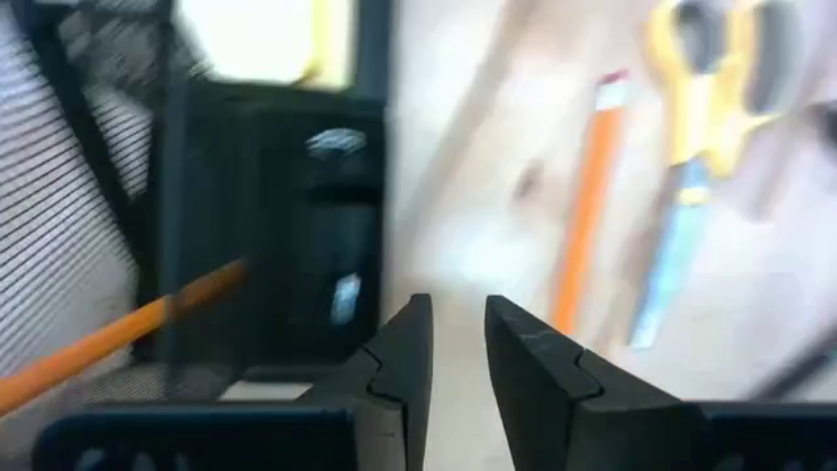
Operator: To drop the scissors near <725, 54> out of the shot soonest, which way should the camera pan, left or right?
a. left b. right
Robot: a
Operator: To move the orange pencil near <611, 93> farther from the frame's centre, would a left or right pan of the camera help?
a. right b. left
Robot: b
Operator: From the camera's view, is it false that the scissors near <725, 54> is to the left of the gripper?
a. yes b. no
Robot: a
